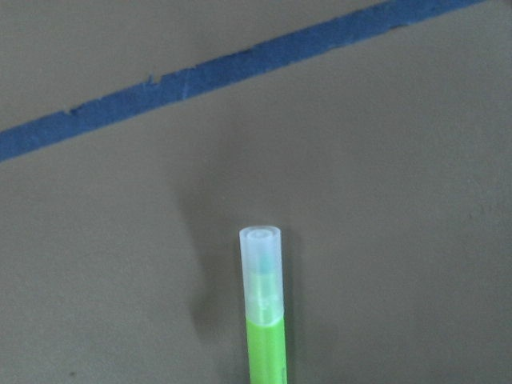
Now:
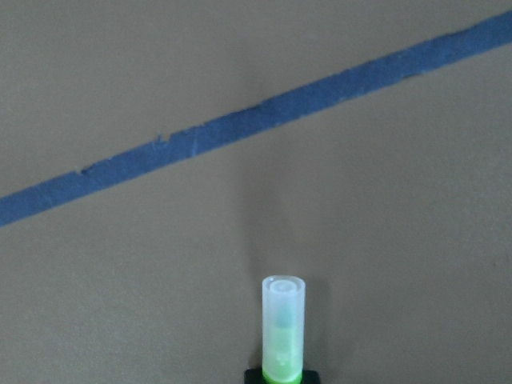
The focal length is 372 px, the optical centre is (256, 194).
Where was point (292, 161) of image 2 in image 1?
[281, 107]
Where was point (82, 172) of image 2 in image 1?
[71, 112]
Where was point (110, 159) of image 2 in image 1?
[100, 100]
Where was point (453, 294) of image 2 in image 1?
[430, 245]
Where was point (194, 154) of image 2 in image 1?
[185, 97]
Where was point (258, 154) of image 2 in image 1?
[248, 99]
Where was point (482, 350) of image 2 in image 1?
[456, 300]
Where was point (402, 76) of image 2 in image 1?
[389, 26]
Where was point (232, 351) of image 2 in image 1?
[217, 299]
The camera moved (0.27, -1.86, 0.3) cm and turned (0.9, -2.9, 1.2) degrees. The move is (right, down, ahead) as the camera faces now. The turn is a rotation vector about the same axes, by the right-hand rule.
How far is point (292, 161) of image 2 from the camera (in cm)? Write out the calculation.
Same point in image 1: (281, 107)
Lens distortion: small
With the camera's turn undone = (281, 107) rotated by (-0.9, 2.9, -1.2) degrees = (298, 112)
Parallax in y = 112 − 161 = -49 px
Pixels from centre = 112 − 194 = -82 px
Depth = (focal length × move down − pixels from centre × move ahead) / parallax = (372 × (-1.86) − (-82) × 0.3) / (-49) = (-691.92 − (-24.6)) / (-49) = -667.32 / (-49) = 13.6 cm
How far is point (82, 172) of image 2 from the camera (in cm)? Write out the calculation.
Same point in image 1: (71, 112)
Lens distortion: small
With the camera's turn undone = (71, 112) rotated by (-0.9, 2.9, -1.2) degrees = (93, 124)
Parallax in y = 124 − 172 = -48 px
Pixels from centre = 124 − 194 = -70 px
Depth = (focal length × move down − pixels from centre × move ahead) / parallax = (372 × (-1.86) − (-70) × 0.3) / (-48) = (-691.92 − (-21)) / (-48) = -670.92 / (-48) = 14.0 cm
